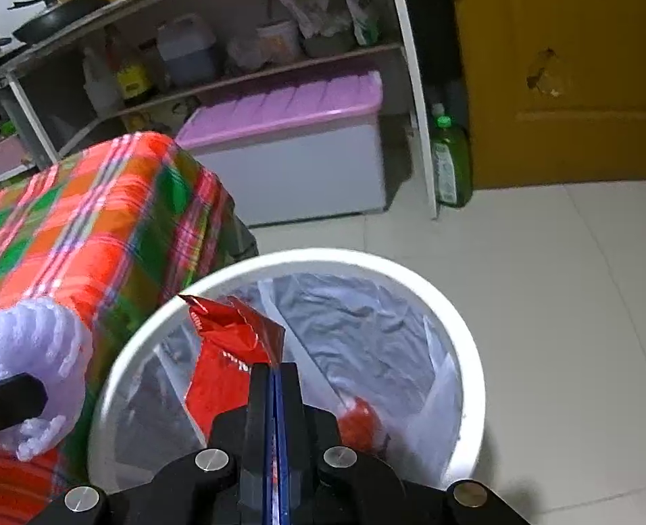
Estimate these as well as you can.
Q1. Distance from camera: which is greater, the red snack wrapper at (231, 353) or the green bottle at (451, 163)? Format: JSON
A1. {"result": "green bottle"}

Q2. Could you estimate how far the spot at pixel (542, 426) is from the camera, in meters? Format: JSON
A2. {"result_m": 0.605}

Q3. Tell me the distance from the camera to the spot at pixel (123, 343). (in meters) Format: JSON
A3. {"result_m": 0.283}

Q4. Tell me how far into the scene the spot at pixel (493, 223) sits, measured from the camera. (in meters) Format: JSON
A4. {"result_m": 0.985}

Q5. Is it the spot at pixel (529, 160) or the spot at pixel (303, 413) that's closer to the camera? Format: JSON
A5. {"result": "spot at pixel (303, 413)"}

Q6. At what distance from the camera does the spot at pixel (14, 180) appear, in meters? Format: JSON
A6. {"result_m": 1.079}

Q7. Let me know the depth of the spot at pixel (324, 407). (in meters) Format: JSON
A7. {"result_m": 0.396}

